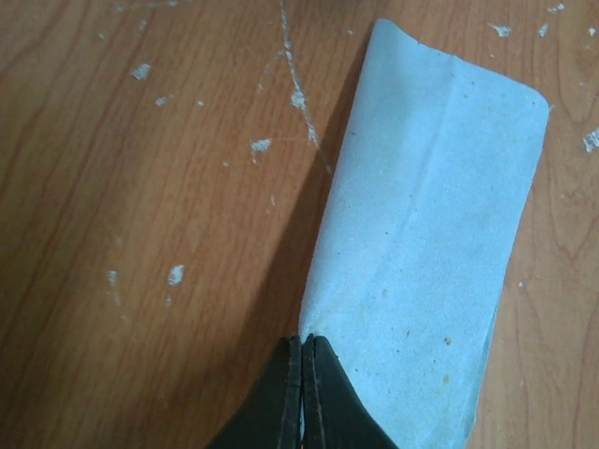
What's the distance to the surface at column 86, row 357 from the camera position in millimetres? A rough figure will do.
102 mm
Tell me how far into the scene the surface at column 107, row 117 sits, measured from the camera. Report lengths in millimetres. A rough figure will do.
115 mm
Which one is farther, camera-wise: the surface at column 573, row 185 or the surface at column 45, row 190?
The surface at column 573, row 185
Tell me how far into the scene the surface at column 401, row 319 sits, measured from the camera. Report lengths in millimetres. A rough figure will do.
112 mm
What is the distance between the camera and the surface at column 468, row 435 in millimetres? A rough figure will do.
110 mm
